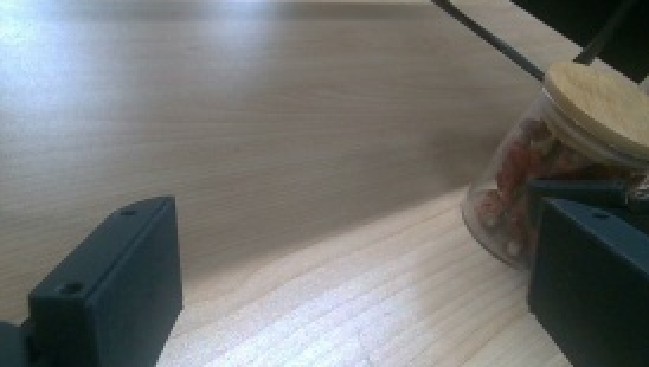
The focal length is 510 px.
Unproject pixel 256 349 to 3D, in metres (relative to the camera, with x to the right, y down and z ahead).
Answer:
(-0.024, 0.058, 0.178)

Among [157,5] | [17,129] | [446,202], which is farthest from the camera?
[157,5]

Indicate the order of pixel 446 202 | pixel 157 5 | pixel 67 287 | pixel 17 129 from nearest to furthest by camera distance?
pixel 67 287 → pixel 17 129 → pixel 446 202 → pixel 157 5

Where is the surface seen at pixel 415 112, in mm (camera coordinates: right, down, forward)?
(61, -47, 347)

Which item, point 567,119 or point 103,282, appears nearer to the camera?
point 103,282

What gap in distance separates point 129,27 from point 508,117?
272mm

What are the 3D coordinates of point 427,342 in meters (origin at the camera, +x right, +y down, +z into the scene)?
(0.041, 0.063, 0.203)

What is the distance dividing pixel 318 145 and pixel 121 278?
215 millimetres

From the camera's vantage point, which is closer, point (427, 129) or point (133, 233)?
point (133, 233)

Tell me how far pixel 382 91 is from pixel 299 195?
0.138 metres

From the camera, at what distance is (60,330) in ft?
0.211

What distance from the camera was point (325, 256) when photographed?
8.73 inches

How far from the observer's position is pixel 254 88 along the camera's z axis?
306 mm

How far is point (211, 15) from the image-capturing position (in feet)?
1.187

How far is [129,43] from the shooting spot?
0.988 ft

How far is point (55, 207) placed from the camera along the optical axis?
19.6 cm

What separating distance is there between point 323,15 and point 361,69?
84 millimetres

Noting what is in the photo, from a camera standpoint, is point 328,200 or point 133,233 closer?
point 133,233

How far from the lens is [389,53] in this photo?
16.05 inches

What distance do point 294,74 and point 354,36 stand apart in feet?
0.325

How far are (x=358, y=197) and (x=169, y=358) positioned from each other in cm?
12.7

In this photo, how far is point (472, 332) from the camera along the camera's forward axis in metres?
0.215

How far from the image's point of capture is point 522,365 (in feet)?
0.686
